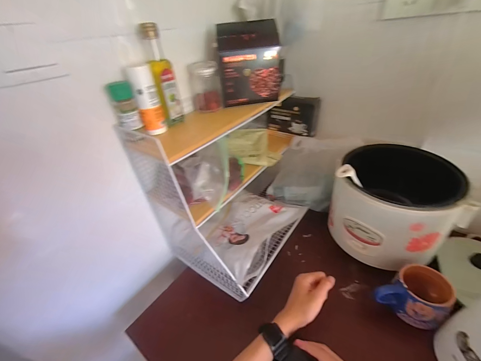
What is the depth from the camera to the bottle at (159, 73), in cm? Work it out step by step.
Edges: (146, 22), (178, 122)
True size across the view ~ 21.5 cm
Size in the image = sqrt((178 - 146)**2 + (122 - 22)**2) = 105 px
Focal length ~ 220 px
Distance = focal length * true size / size in the image = 220 * 21.5 / 105 = 45.0 cm
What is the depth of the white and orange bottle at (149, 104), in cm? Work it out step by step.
Edges: (136, 65), (159, 134)
True size across the view ~ 14.6 cm
Size in the image = sqrt((159 - 136)**2 + (134 - 65)**2) = 73 px
Distance = focal length * true size / size in the image = 220 * 14.6 / 73 = 44.0 cm
